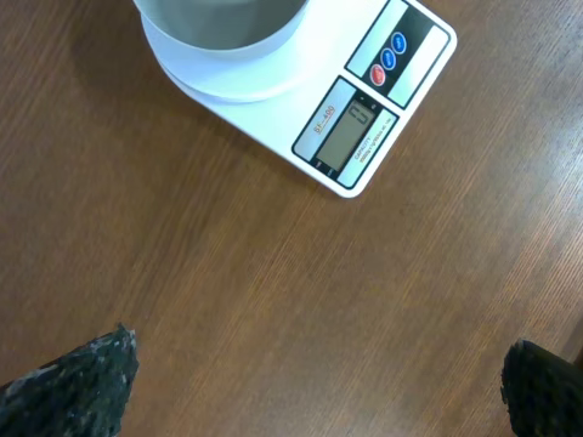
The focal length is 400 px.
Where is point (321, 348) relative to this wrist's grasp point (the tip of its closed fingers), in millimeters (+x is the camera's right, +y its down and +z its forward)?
(16, 70, 218)

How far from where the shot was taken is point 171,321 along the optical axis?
32.6cm

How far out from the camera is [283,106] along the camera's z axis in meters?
0.293

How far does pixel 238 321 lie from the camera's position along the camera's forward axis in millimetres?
320

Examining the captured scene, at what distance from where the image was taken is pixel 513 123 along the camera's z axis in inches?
11.70

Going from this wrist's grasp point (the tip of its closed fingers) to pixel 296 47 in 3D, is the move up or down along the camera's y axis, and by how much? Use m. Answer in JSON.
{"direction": "up", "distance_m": 0.155}

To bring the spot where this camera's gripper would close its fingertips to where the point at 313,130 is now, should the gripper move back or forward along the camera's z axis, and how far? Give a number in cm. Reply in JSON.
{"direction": "forward", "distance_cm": 19.8}

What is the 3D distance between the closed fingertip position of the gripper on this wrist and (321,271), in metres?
0.219

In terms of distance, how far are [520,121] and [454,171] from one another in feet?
0.215

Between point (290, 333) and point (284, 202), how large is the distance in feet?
0.343

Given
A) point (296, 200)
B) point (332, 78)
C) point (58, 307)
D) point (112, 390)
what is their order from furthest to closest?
1. point (58, 307)
2. point (296, 200)
3. point (332, 78)
4. point (112, 390)

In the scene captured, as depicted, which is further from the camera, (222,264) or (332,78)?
(222,264)

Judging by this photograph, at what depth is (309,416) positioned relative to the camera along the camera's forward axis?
0.313 m

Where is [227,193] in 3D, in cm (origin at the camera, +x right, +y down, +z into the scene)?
(-5.0, -2.0, 32.2)

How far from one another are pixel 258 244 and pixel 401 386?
16.0 centimetres

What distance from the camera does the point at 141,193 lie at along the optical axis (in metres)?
0.331

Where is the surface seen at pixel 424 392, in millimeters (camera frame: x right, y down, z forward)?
(106, 138, 303)

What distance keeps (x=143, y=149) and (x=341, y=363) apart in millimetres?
234

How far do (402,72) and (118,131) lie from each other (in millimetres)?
231

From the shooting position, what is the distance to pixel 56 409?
7.2cm

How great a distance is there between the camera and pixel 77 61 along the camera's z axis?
1.109 ft

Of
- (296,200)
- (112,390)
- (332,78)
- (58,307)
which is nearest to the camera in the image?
(112,390)

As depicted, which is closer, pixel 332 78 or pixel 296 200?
pixel 332 78

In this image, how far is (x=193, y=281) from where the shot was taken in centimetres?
32.4

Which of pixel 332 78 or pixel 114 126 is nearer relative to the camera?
pixel 332 78

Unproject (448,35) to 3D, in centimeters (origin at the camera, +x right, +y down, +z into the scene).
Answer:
(11.9, -13.9, 28.8)

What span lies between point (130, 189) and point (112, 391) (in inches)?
10.45
